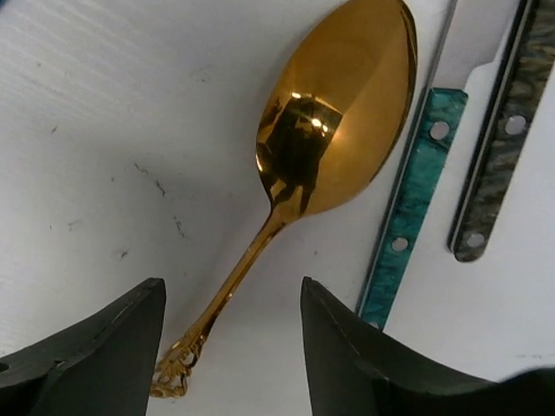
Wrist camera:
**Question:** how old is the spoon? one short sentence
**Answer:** I can't tell the spoon's age from a photo.

**Question:** What's the z-distance of the surface at (292, 377) from the camera? [meters] Tell me briefly.
**Answer:** Approximately 0.226 m.

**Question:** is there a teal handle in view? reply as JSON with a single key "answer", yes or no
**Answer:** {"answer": "yes"}

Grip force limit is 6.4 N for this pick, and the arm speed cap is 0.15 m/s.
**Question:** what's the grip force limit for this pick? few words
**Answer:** 6.4 N

**Question:** How far does the camera sit from the gold spoon at (341, 107)? [meters] Answer in a sentence.
**Answer:** I'd say 0.134 m.

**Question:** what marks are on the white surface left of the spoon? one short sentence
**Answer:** It has a few small dark scuffs and scratches.

